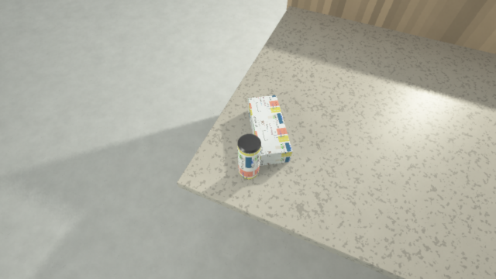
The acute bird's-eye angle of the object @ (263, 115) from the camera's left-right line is 81°.
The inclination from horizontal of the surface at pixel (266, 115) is 0°.
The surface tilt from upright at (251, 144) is 90°.
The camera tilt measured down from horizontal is 55°.
